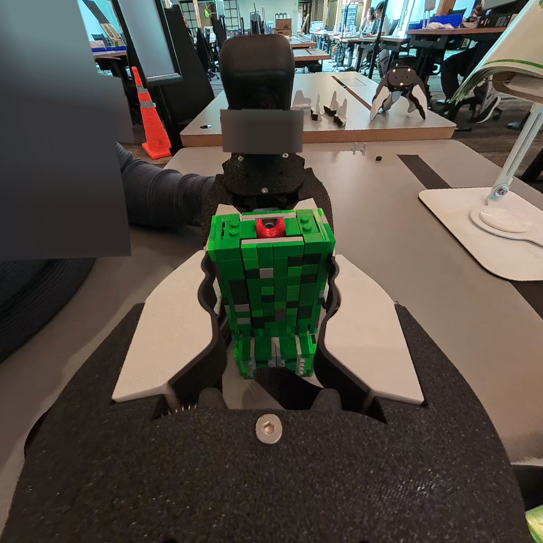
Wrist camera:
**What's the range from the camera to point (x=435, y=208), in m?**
0.383

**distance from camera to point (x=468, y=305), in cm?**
25.6

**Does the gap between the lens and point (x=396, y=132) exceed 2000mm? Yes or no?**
no

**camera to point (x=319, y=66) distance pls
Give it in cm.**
237.5

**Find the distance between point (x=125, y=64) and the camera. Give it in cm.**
276.0

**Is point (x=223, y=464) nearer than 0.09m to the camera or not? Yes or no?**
yes

